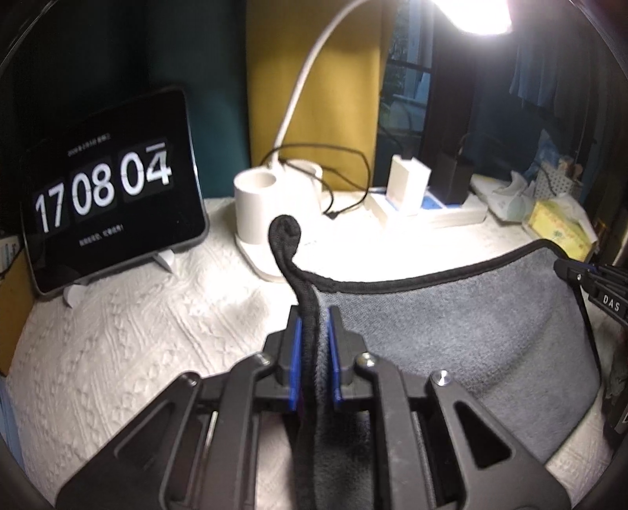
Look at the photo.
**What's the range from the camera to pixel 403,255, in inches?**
Relative to the camera, pixel 403,255 sits at a depth of 9.6 inches.

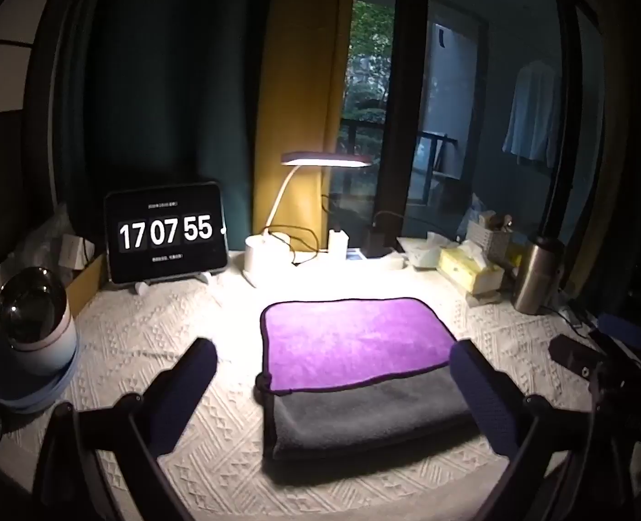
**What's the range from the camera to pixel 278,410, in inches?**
Relative to the camera, pixel 278,410 sits at a depth of 10.4 inches.

